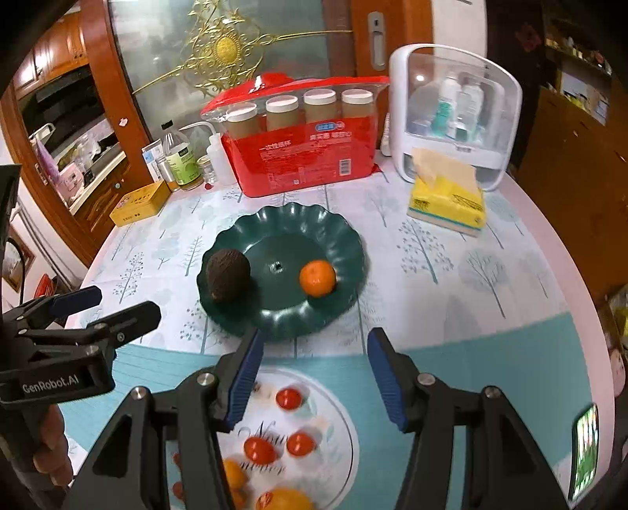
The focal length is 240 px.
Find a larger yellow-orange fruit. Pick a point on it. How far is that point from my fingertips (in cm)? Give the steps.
Where the fingertips would meet: pixel (316, 335), depth ~ 12.9 cm
Larger yellow-orange fruit: pixel (317, 277), depth ~ 28.8 cm
Forward = object depth - fingertip depth = 28.8 - 12.9 = 15.9 cm
Right of the fingertips ~ 0.2 cm
Down from the fingertips ~ -2.8 cm
Total distance = sqrt(forward**2 + right**2 + down**2) = sqrt(15.9**2 + 0.2**2 + (-2.8)**2) = 16.1 cm
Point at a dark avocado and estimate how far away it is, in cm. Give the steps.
Pixel: (227, 266)
Edges: (228, 249), (228, 301)
Size in the image = 301 - 249 = 52 px
Physical size ~ 6.8 cm
Distance = focal length * physical size / size in the image = 240 * 6.8 / 52 = 31.4 cm
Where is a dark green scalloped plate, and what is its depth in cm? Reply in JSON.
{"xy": [278, 239], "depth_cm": 37.6}
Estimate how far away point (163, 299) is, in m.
0.341
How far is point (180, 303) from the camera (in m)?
0.333
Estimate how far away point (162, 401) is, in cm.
6.4
